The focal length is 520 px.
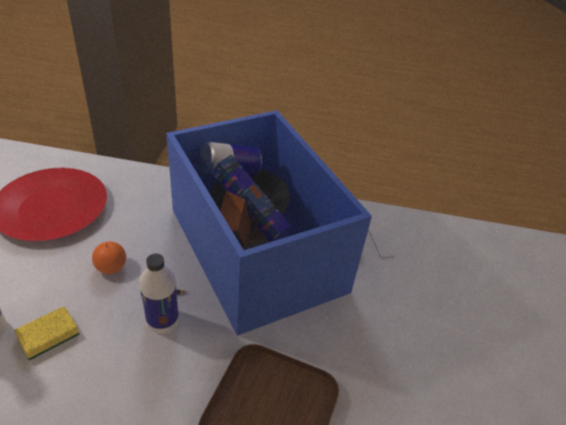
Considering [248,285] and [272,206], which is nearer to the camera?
[248,285]

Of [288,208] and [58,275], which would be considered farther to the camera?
[288,208]

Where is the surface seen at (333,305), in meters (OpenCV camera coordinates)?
(0.104, 0.188, 1.061)

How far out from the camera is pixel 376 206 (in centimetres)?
129.8

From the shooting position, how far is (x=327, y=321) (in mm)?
1029

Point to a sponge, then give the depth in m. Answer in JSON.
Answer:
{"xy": [46, 332], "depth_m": 0.928}

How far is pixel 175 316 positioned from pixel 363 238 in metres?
0.38

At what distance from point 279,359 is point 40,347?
0.43 m

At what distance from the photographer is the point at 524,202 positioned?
2.37m

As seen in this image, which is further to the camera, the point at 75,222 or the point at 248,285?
the point at 75,222

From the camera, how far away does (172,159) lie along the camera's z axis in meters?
1.09

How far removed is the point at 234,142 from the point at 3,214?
543mm

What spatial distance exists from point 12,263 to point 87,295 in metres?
0.19

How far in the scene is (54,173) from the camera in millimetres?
1262

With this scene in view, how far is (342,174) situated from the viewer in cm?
241.4

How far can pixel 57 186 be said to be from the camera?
1248mm

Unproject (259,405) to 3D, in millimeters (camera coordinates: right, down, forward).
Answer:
(-40, 328, 886)

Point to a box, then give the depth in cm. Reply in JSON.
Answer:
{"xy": [252, 197], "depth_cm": 101.6}

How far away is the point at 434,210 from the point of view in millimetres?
2281
